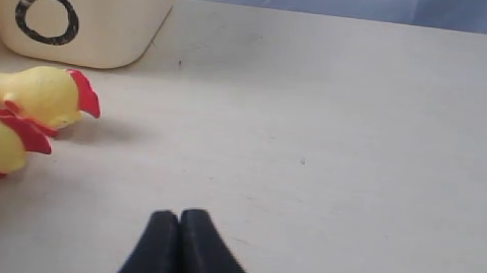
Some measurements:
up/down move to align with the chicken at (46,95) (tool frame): 5.4 centimetres down.
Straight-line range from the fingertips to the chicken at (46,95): 29.8 centimetres.
